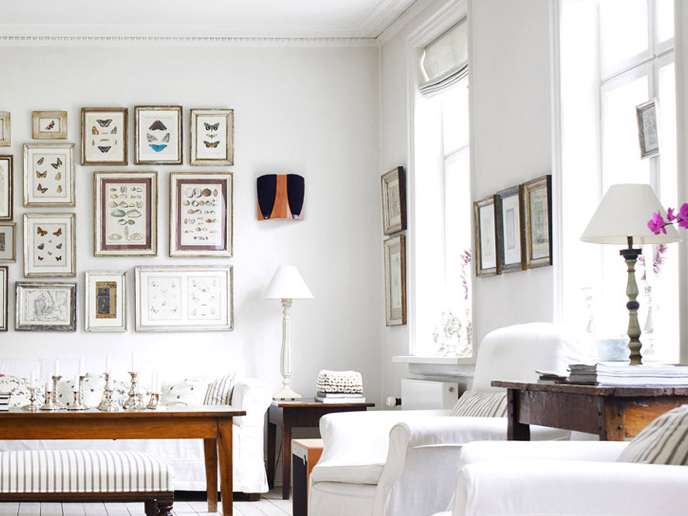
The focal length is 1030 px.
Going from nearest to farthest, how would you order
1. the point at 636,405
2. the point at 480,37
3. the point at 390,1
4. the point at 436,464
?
the point at 636,405 → the point at 436,464 → the point at 480,37 → the point at 390,1

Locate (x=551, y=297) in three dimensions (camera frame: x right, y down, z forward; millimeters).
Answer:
(923, 175, 4582)

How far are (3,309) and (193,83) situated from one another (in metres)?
1.99

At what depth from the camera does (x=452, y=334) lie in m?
5.95

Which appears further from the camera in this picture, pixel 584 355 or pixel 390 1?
pixel 390 1

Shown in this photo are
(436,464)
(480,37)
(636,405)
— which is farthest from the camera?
(480,37)

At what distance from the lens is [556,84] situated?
15.0ft

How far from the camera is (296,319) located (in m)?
7.08

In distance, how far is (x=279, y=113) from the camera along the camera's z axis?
7176 millimetres

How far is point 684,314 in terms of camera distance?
3.51 metres

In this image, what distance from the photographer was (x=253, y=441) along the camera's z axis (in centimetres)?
609

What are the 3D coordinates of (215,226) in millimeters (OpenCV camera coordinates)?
(-877, -216, 7041)

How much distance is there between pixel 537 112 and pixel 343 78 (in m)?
2.71

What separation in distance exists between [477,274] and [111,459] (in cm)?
217

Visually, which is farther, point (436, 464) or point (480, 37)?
point (480, 37)

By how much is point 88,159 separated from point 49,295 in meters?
0.95

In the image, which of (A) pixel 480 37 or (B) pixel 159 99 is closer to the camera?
(A) pixel 480 37

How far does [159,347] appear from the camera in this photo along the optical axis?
695 cm

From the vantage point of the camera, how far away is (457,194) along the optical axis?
20.5 feet

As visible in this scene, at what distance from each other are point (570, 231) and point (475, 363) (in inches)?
40.0

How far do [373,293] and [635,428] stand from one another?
4.54 metres

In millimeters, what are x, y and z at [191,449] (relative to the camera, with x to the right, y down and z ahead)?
(-901, 1133, 6095)

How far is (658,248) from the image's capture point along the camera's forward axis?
396cm
